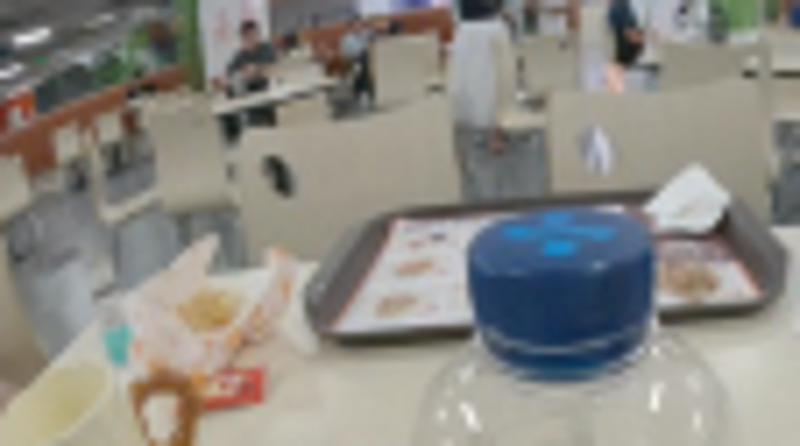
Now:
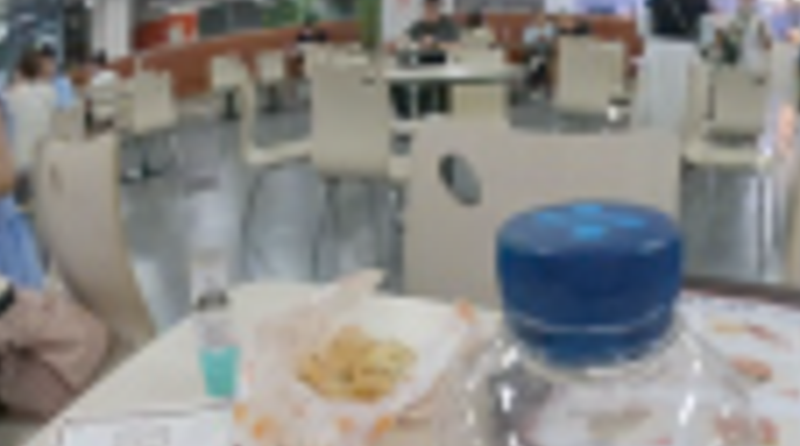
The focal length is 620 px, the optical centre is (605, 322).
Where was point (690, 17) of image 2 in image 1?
out of view
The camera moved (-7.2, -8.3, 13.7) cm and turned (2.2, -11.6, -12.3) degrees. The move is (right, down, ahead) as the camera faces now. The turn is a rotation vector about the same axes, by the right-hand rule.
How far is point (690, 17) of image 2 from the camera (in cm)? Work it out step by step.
Match in image 1: out of view, so can't triangulate
Estimated depth ~ 360.5 cm
